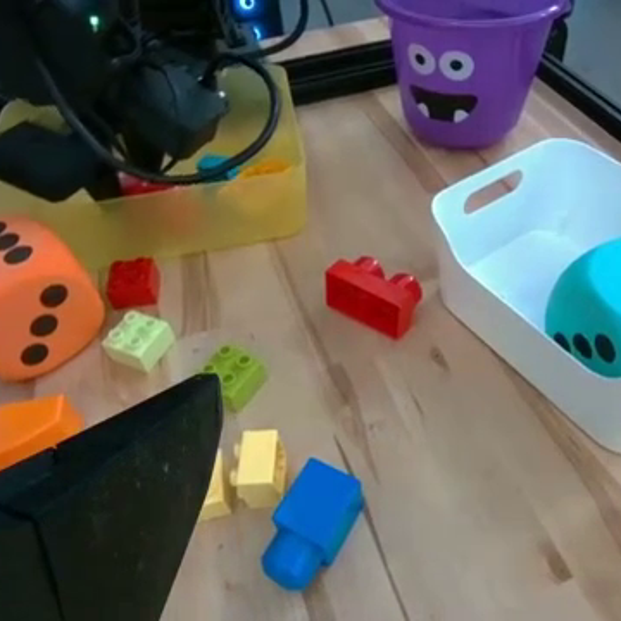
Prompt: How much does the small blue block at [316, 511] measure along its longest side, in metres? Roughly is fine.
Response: Roughly 0.06 metres.

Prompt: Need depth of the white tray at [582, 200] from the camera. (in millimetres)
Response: Roughly 433 millimetres.

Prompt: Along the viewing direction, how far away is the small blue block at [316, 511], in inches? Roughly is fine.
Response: Roughly 11 inches.

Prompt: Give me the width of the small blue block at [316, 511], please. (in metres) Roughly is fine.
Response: Roughly 0.04 metres.

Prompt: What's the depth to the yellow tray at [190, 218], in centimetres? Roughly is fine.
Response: Roughly 43 centimetres.

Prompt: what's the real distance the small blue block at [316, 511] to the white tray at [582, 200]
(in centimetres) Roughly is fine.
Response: Roughly 30 centimetres.

